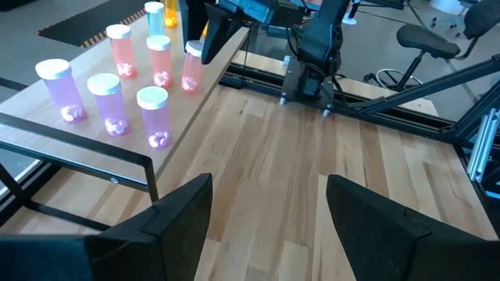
Operator: Needed: the hand-frame displacement taking the fingertips to the red-pink bottle. I need it in meters. A rough figure will do. Just the number. Use signs: + is right and down and forward.
Robot: -0.09, -0.03, +0.23
